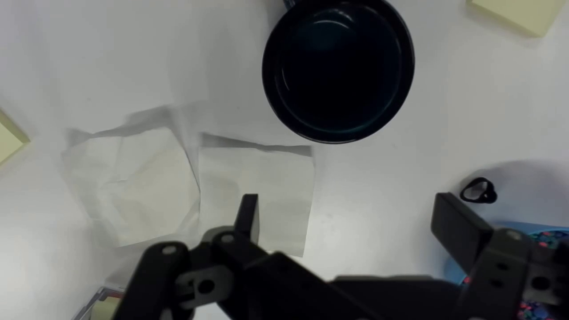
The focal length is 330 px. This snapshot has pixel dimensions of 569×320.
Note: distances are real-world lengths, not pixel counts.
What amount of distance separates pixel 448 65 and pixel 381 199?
152 mm

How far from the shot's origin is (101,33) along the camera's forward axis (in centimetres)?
29.6

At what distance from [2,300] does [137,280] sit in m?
0.451

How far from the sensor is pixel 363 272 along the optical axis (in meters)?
0.395

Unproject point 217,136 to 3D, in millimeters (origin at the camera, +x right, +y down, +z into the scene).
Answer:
(-71, -26, 333)

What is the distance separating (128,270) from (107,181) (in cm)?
11.7

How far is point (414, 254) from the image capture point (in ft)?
1.269

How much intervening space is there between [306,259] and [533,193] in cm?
26.4

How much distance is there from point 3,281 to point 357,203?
16.82 inches

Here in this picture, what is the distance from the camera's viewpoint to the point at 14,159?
0.336m

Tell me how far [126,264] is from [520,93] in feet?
1.519

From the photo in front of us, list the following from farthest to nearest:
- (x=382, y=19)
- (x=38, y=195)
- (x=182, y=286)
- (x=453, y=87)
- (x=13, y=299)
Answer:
(x=13, y=299), (x=38, y=195), (x=453, y=87), (x=382, y=19), (x=182, y=286)

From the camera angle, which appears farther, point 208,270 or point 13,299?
point 13,299

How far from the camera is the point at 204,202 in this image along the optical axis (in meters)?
0.358

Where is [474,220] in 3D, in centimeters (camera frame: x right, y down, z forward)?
(7.4, 2.3, 12.9)

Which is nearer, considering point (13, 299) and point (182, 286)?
point (182, 286)

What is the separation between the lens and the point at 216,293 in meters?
0.116

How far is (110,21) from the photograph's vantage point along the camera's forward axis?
0.959ft

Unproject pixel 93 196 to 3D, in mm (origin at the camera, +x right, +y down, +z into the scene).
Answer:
(-208, 36, 351)

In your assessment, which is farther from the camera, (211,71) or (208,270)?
(211,71)

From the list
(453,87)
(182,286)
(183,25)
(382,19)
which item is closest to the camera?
(182,286)

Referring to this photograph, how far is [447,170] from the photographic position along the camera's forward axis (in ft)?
1.149

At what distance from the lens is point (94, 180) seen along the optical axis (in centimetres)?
34.4
